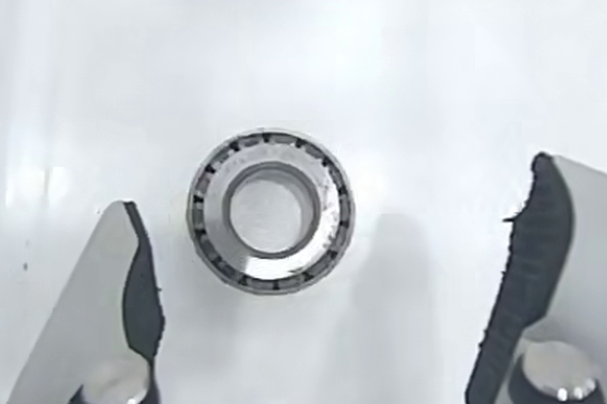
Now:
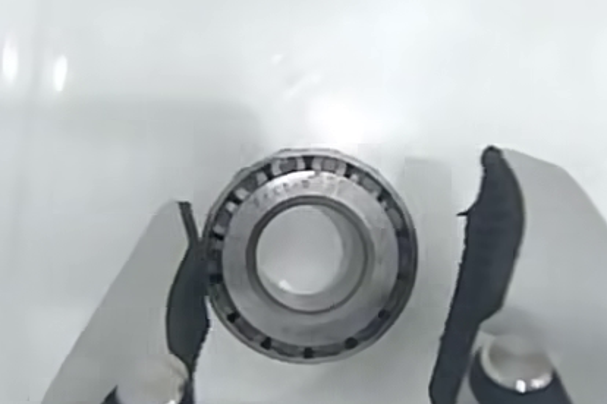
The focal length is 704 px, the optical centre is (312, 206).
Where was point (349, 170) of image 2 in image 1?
[299, 142]
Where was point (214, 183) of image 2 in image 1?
[195, 159]
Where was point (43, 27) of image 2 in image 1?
[64, 56]
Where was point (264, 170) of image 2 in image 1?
[232, 146]
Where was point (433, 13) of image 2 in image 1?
[358, 29]
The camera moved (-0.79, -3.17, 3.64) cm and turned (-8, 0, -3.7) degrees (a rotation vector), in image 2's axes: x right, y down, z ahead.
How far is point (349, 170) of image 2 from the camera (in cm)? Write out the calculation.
In image 1: (299, 142)
Lens distortion: small
Corrected for the turn = (299, 142) rotated by (8, 0, 3.7) degrees = (306, 40)
Parallax in y = 40 - 170 = -130 px
Pixels from centre = 40 - 206 = -166 px
Depth = (focal length × move down - pixels from centre × move ahead) / parallax = (704 × (-3.17) - (-166) × 3.64) / (-130) = (-2231.68 - (-604.24)) / (-130) = -1627.44 / (-130) = 12.5 cm
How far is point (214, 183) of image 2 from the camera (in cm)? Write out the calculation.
In image 1: (195, 159)
Lens distortion: small
Corrected for the turn = (195, 159) rotated by (8, 0, 3.7) degrees = (199, 51)
Parallax in y = 51 - 183 = -132 px
Pixels from centre = 51 - 206 = -155 px
Depth = (focal length × move down - pixels from centre × move ahead) / parallax = (704 × (-3.17) - (-155) × 3.64) / (-132) = (-2231.68 - (-564.2)) / (-132) = -1667.48 / (-132) = 12.6 cm
